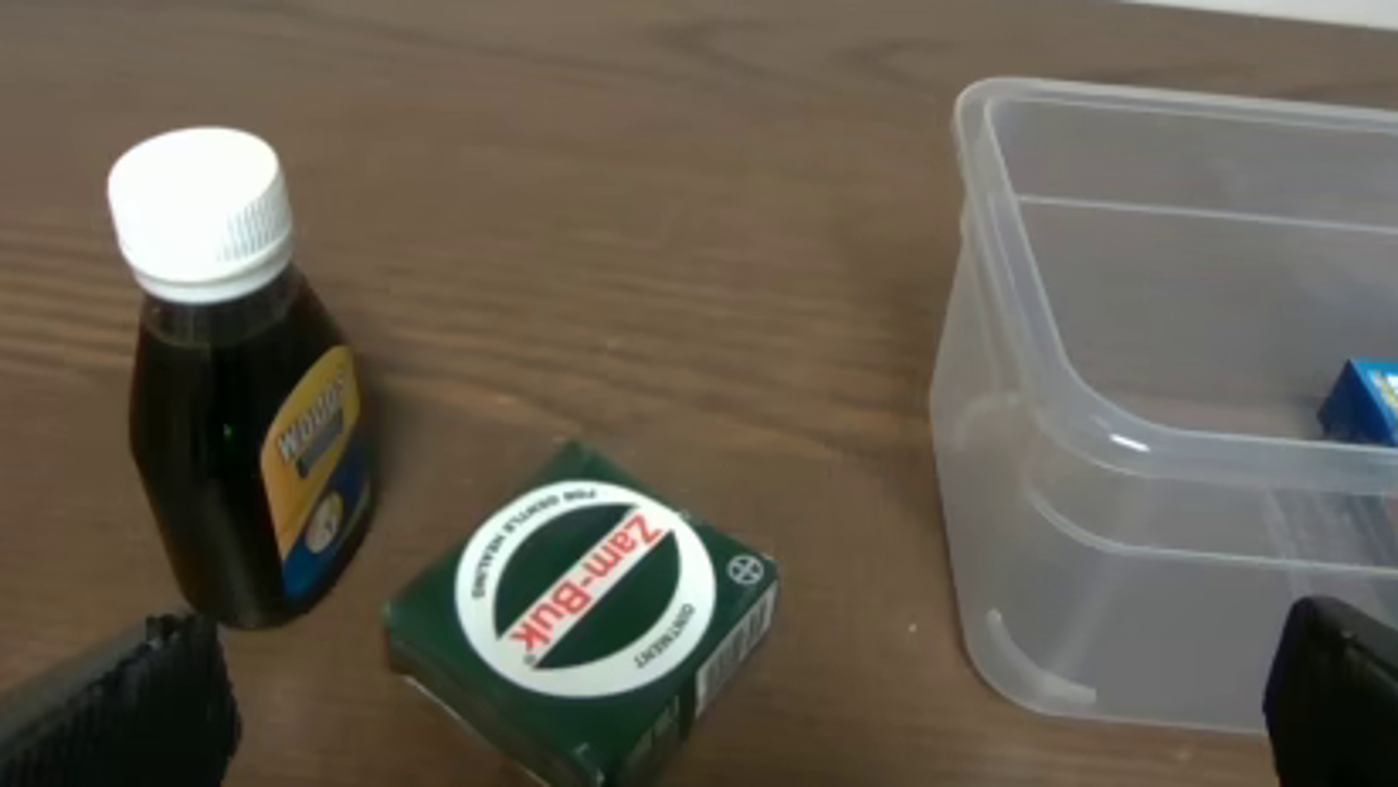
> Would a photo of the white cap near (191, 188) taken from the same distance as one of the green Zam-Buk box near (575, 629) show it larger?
No
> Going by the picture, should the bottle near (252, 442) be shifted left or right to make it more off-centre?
Left
